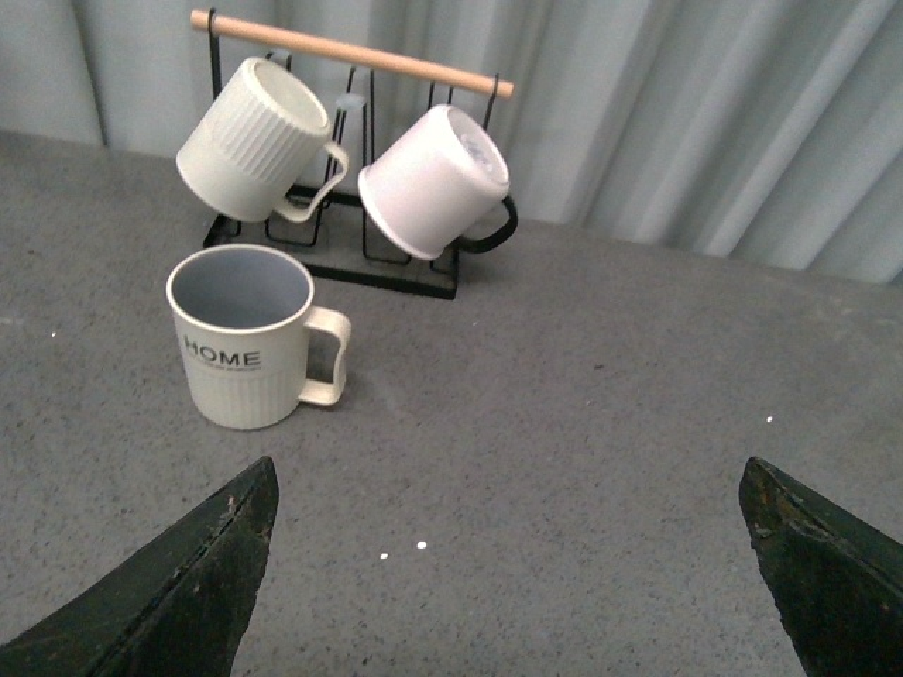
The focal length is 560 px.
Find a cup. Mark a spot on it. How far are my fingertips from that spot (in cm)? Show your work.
Where the fingertips would meet: at (496, 471), depth ~ 10.0 cm
Cup: at (246, 316), depth ~ 39.6 cm
Ahead = object depth - fingertip depth = 39.6 - 10.0 = 29.6 cm
Right of the fingertips ~ -15.4 cm
Down from the fingertips ~ -4.3 cm
Straight-line distance = sqrt(ahead**2 + right**2 + down**2) = sqrt(29.6**2 + (-15.4)**2 + (-4.3)**2) = 33.6 cm
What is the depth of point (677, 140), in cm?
61.3
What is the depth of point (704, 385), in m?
0.508
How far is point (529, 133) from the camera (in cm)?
63.2
